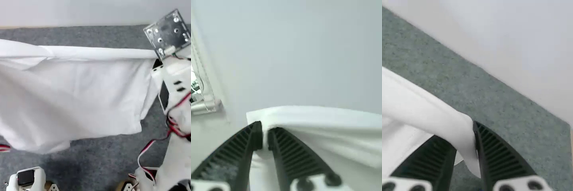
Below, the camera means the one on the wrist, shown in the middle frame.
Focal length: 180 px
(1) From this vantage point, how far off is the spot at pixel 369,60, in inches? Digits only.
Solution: 19.4
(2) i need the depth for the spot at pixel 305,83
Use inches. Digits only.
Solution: 21.4
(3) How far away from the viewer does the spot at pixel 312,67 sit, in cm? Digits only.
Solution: 52.4
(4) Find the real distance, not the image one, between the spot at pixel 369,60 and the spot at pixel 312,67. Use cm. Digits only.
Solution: 14.8
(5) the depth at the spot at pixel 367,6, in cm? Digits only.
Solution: 45.9
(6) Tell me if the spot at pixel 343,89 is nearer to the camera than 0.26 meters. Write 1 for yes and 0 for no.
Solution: 0
